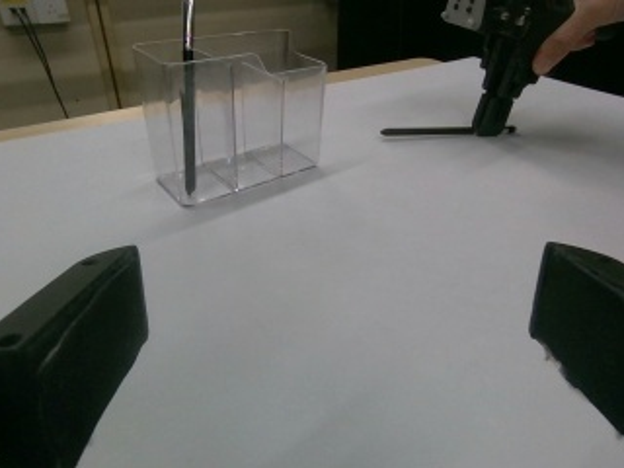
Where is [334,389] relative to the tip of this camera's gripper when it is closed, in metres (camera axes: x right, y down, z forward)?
(0.004, 0.063, 0.078)

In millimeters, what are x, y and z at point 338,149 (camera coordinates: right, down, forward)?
(24, -80, 399)

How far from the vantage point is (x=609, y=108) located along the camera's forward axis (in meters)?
0.528

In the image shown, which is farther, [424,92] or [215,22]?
[215,22]

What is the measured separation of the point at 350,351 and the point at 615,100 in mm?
554

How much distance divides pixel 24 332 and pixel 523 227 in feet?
1.037

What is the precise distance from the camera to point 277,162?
332mm

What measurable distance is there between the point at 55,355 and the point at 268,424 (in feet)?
0.434

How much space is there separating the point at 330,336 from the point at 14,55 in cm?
138.2

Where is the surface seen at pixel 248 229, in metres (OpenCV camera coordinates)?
(-0.044, -0.003, 0.288)

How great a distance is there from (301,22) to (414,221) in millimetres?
1686

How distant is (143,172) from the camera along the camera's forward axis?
342mm

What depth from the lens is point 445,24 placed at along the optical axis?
1323mm

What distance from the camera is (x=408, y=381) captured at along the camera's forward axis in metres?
0.198

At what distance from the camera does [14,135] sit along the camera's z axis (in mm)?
437

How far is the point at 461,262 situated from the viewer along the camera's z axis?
0.890 ft

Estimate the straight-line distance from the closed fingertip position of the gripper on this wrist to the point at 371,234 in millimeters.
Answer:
180

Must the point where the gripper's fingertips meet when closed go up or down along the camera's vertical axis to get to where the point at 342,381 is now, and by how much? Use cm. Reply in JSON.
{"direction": "down", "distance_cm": 6.1}

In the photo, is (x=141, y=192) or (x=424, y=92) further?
(x=424, y=92)

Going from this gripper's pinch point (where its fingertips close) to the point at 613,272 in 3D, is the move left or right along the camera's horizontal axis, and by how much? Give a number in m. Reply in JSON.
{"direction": "right", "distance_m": 0.050}

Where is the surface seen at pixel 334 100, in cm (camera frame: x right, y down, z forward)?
(2.6, -16.1, 50.9)

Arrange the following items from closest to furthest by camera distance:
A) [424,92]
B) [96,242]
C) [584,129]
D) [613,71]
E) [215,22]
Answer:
[96,242] < [584,129] < [424,92] < [613,71] < [215,22]

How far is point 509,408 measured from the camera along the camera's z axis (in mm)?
190

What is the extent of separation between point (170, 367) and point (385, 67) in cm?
64.7

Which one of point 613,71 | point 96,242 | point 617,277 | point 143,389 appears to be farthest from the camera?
point 613,71

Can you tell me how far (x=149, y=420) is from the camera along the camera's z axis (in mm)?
174

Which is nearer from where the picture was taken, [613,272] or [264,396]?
[613,272]
